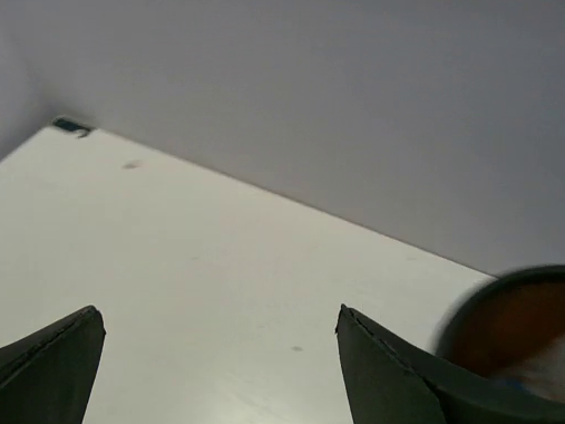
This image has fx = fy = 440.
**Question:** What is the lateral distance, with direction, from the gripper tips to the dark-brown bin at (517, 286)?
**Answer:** Roughly 188 mm to the right.

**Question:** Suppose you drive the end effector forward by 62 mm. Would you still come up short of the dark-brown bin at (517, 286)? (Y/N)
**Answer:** Y

